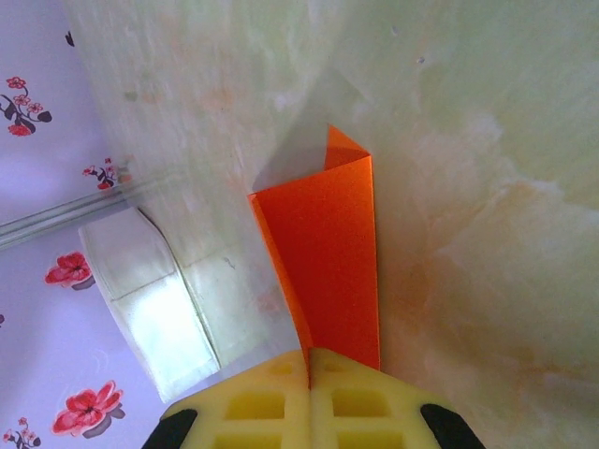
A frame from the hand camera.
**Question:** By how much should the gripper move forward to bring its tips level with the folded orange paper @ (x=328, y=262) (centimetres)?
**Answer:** 2.2 centimetres

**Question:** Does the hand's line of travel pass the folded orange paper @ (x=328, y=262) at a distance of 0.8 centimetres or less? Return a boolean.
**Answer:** false

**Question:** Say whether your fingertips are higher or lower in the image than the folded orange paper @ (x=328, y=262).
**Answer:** lower

